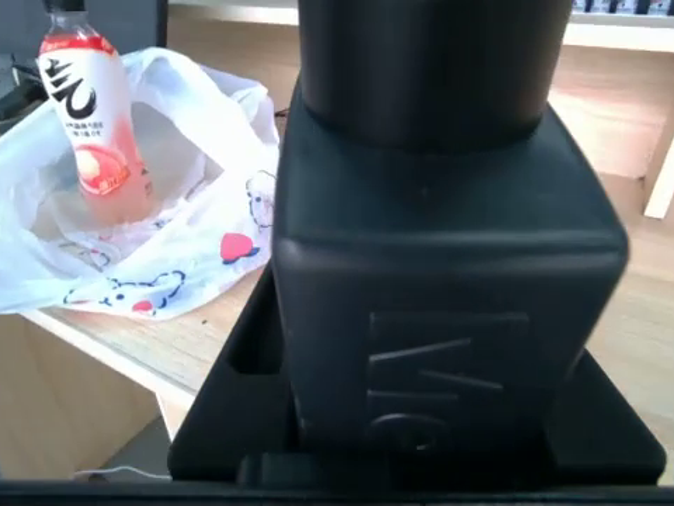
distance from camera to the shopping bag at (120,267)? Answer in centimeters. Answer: around 36.8 centimeters
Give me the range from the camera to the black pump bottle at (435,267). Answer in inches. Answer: around 1.8 inches
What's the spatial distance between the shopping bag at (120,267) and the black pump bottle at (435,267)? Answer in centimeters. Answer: around 36.9 centimeters
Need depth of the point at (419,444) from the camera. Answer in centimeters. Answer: around 6.9 centimeters
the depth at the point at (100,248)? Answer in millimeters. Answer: around 441 millimeters
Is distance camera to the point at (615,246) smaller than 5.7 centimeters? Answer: yes
